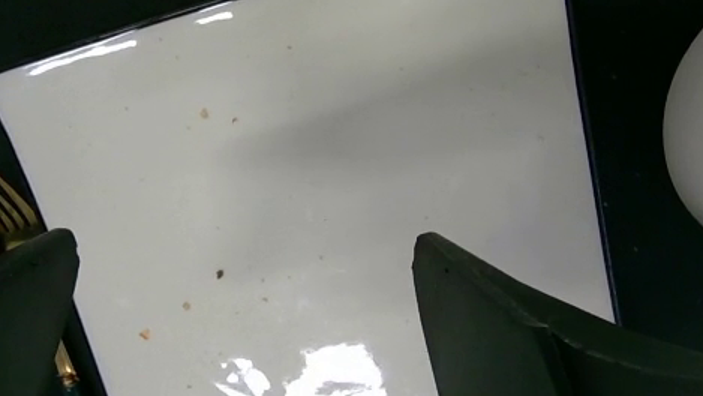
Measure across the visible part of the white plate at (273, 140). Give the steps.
Physical size ≈ 21.0 cm
Edges: (79, 311), (588, 171)
Size in pixels = sqrt((588 - 79)^2 + (311 - 171)^2) = 528 px
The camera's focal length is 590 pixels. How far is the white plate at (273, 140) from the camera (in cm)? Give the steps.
Depth = focal length * physical size / size in pixels = 590 * 21.0 / 528 = 23.5 cm
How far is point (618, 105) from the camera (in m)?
0.21
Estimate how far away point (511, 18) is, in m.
0.20
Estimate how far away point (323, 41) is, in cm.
21.4
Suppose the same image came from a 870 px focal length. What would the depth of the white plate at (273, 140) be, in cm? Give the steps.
Depth = focal length * physical size / size in pixels = 870 * 21.0 / 528 = 34.6 cm
